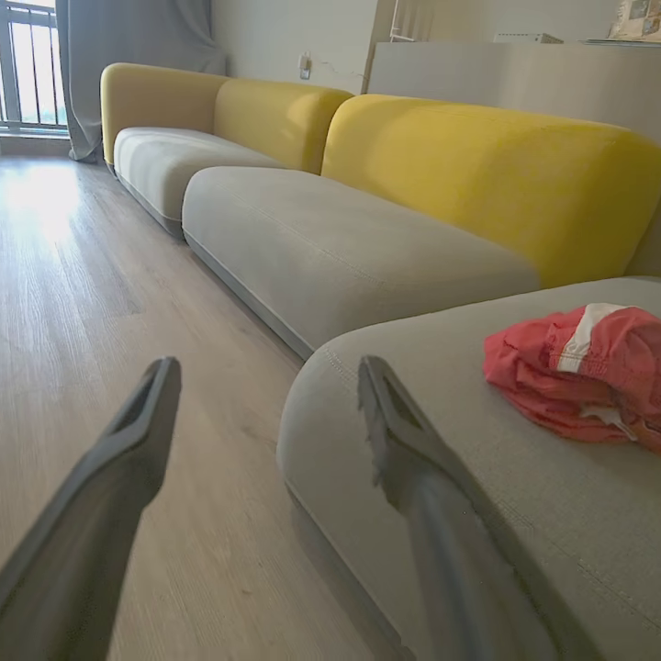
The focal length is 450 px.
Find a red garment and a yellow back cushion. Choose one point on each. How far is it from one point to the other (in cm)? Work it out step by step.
Red garment: pixel (588, 368), depth ≈ 40.8 cm
Yellow back cushion: pixel (538, 180), depth ≈ 113.5 cm
Offset in the image plane ≈ 54.6 cm
Depth offset = 113.5 − 40.8 = 72.7 cm
Straight-line distance = √(offset in the image plane² + depth offset²) = √(54.6² + 72.7²) = 90.9 cm
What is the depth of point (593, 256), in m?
1.112
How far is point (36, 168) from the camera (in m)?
2.976
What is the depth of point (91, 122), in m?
3.263
